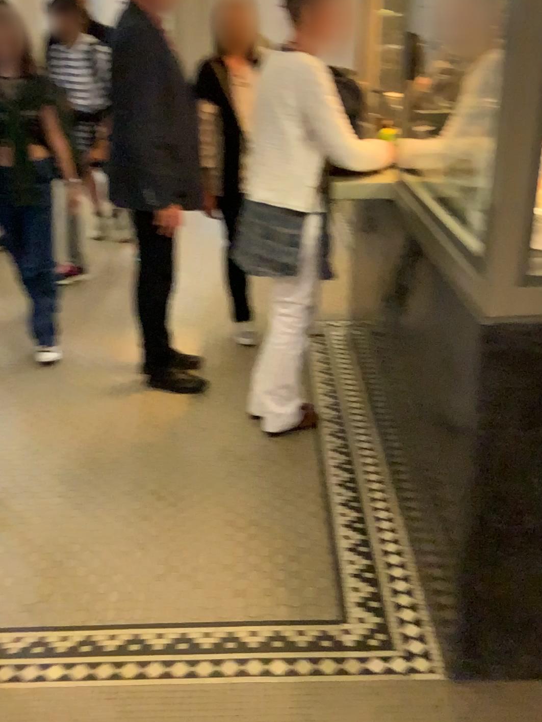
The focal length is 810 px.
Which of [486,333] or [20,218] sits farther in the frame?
[20,218]

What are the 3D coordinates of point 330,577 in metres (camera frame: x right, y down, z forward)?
(0.17, 0.63, 2.35)

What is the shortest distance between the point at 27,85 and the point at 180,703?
120 inches

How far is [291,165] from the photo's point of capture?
2713 millimetres

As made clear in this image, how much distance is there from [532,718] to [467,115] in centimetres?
183

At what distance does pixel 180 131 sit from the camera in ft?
10.5

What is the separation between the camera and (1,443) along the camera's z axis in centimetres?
314

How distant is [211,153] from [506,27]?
7.78ft

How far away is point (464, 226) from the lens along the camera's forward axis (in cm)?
198

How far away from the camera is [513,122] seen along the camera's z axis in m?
1.48

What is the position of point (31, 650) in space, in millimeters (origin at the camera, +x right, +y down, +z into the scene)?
(-625, 757, 2096)

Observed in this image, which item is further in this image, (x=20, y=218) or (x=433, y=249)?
(x=20, y=218)

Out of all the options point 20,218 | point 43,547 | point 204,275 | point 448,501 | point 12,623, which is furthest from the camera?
point 204,275

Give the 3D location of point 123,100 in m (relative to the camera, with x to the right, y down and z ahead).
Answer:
(-0.57, -1.00, 3.14)

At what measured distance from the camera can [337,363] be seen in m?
3.81

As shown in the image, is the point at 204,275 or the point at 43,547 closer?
the point at 43,547

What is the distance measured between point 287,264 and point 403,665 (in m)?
1.39

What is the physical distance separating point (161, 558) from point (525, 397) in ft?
4.15

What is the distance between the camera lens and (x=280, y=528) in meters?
2.60

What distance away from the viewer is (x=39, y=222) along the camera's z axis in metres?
3.93

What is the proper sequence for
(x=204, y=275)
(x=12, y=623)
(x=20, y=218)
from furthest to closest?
(x=204, y=275) → (x=20, y=218) → (x=12, y=623)

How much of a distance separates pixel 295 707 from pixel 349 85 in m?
2.02

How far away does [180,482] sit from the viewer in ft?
9.42
